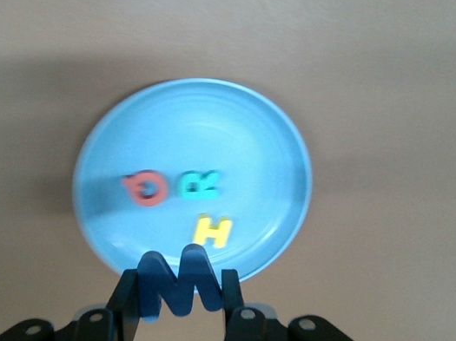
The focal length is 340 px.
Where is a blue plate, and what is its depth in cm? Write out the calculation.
Pixel: (195, 160)
Endpoints: (75, 170), (310, 184)
Span in the image = √((310 - 75)² + (184 - 170)²) = 235 px
Real span ≈ 19.6 cm
Depth = focal length · real span / span in the image = 340 · 19.6 / 235 = 28.4 cm
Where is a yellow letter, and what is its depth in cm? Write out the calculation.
Pixel: (205, 231)
Endpoints: (196, 228), (228, 233)
Span in the image = √((228 - 196)² + (233 - 228)²) = 32 px
Real span ≈ 3.1 cm
Depth = focal length · real span / span in the image = 340 · 3.1 / 32 = 32.9 cm
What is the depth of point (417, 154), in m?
0.321
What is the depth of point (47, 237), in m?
0.307
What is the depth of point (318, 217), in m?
0.333
